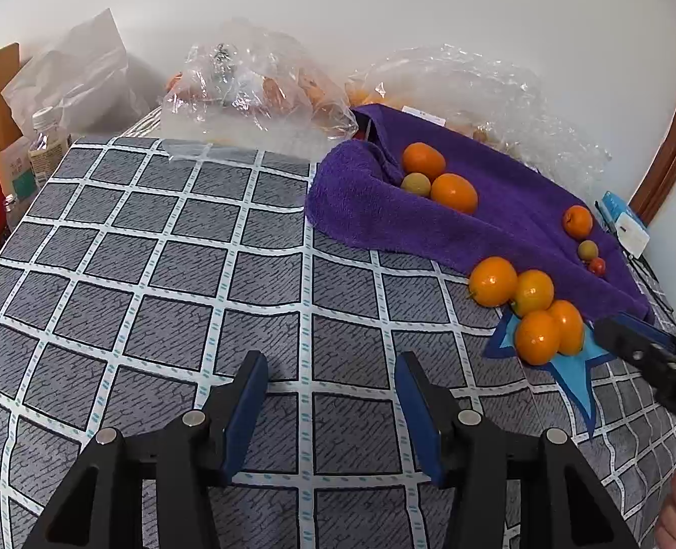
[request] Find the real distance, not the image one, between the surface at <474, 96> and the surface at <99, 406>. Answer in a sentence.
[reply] The vector from the surface at <474, 96> to the surface at <99, 406> has a length of 50.7 centimeters.
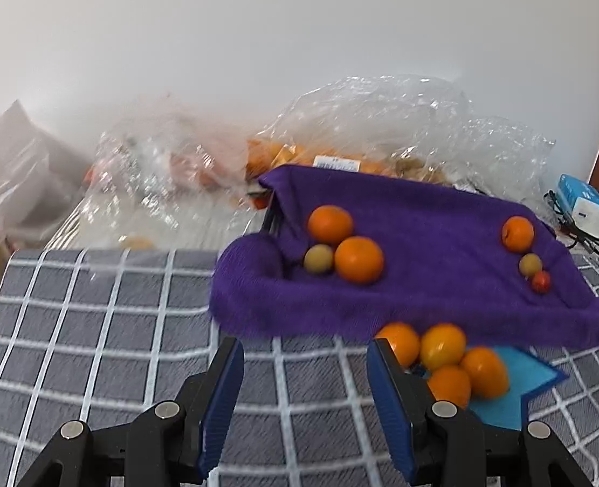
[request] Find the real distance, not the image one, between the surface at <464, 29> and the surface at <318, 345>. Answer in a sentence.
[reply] The vector from the surface at <464, 29> to the surface at <318, 345> has a length of 50.1 centimeters.
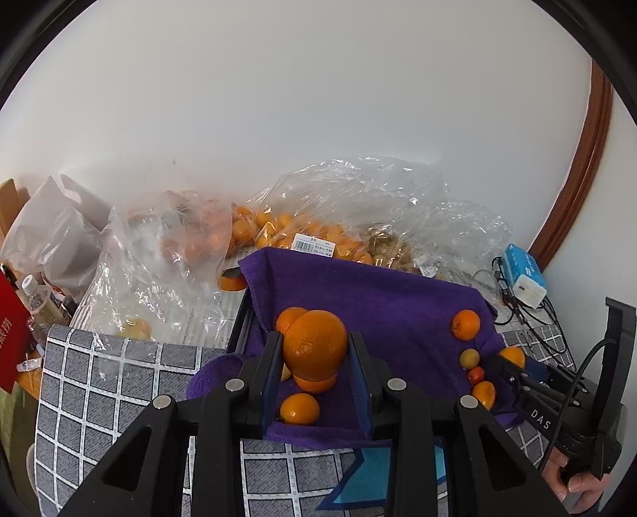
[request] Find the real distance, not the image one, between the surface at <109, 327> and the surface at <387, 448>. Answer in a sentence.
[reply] The vector from the surface at <109, 327> to the surface at <387, 448> has a length of 30.9 centimeters.
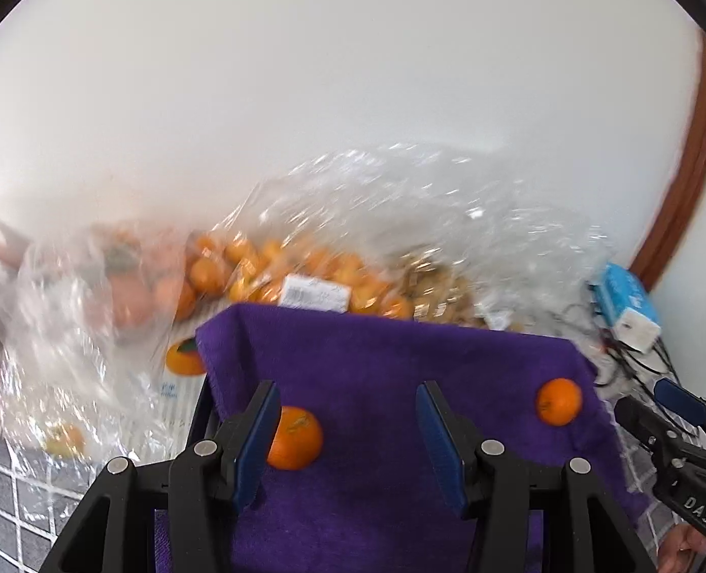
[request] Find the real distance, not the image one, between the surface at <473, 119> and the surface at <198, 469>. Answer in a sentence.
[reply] The vector from the surface at <473, 119> to the surface at <198, 469> has a length of 35.5 centimeters.
